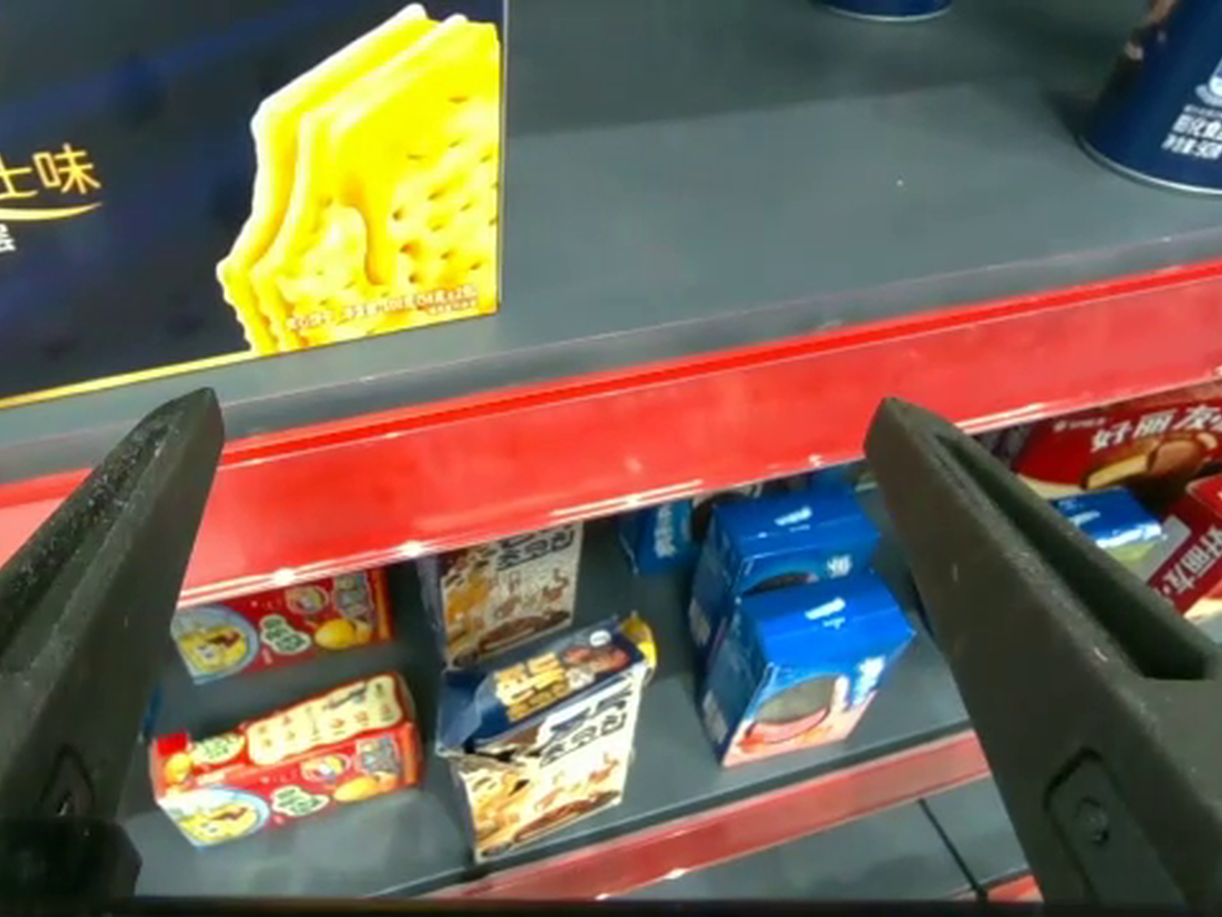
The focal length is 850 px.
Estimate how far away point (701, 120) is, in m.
0.311
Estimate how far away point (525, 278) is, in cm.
24.1
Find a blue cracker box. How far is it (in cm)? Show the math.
Pixel: (815, 638)
Edges: (704, 688), (910, 640)
Size in the image = sqrt((910 - 704)**2 + (688 - 640)**2) = 212 px
Physical size ~ 12.8 cm
Distance = focal length * physical size / size in the image = 850 * 12.8 / 212 = 51.3 cm
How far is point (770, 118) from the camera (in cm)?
31.2
